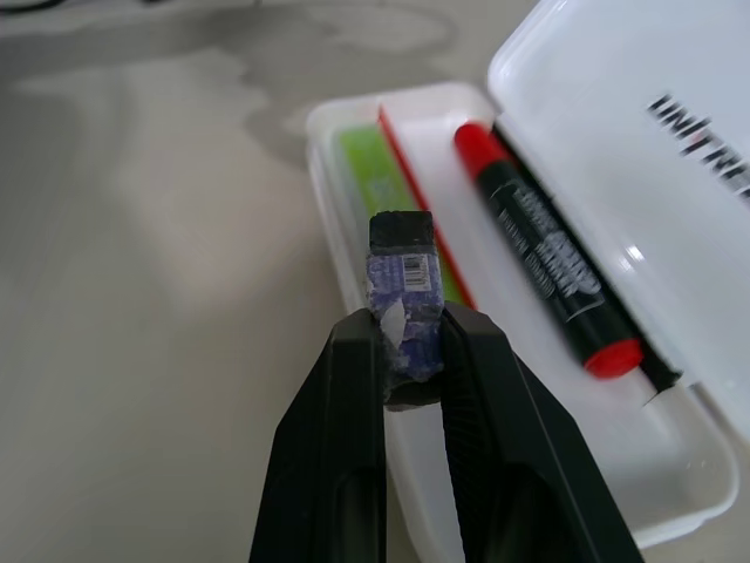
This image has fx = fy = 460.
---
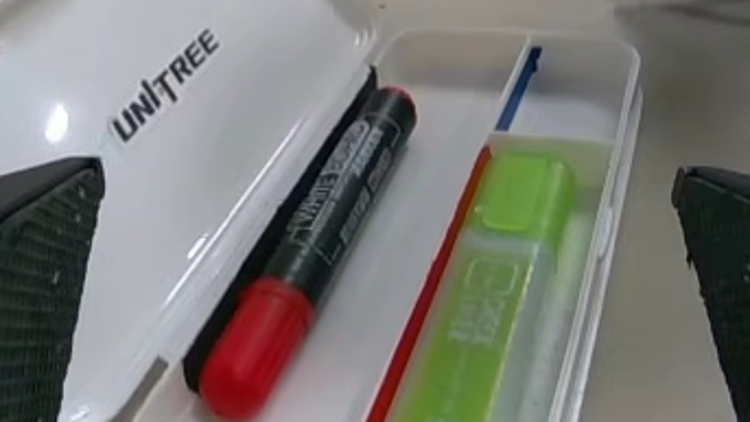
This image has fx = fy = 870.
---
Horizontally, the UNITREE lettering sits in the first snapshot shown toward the right.
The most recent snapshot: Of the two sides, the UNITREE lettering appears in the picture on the left.
